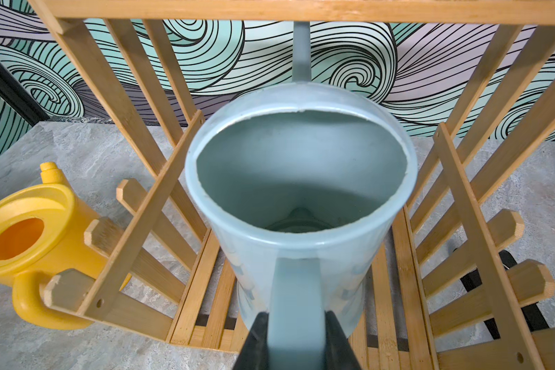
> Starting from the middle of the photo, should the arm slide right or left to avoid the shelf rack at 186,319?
right
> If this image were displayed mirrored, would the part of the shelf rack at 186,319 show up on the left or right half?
right
